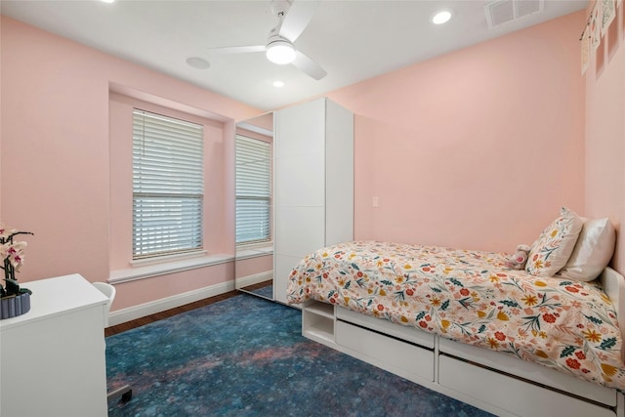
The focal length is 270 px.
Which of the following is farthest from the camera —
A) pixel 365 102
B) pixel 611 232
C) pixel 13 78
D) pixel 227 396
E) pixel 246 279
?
pixel 246 279

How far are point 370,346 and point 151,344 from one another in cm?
192

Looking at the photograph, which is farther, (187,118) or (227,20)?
(187,118)

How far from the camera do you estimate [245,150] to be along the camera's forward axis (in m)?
3.74

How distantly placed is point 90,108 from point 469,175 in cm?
368

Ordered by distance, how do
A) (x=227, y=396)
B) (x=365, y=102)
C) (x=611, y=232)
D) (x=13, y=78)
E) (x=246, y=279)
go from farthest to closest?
(x=246, y=279), (x=365, y=102), (x=13, y=78), (x=227, y=396), (x=611, y=232)

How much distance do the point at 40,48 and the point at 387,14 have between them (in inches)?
115

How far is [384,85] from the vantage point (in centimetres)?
308

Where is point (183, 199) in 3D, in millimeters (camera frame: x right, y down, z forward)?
(-1735, -118, 3578)

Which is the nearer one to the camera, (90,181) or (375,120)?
(90,181)

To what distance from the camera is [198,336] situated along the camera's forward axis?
8.27 feet

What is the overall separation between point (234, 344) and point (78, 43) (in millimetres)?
3118

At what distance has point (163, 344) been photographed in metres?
2.39

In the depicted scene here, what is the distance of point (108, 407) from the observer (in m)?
1.66

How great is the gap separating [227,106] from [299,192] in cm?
177

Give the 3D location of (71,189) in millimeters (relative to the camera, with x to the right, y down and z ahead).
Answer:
(-2227, -172, 2469)

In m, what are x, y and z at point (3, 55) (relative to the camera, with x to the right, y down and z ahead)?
(-2.46, -1.22, 2.12)

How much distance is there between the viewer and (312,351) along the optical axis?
7.50 feet

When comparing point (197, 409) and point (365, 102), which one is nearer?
point (197, 409)

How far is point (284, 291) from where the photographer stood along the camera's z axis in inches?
127

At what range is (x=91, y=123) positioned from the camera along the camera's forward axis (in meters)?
2.57

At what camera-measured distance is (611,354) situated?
1.21 metres

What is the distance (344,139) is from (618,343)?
103 inches
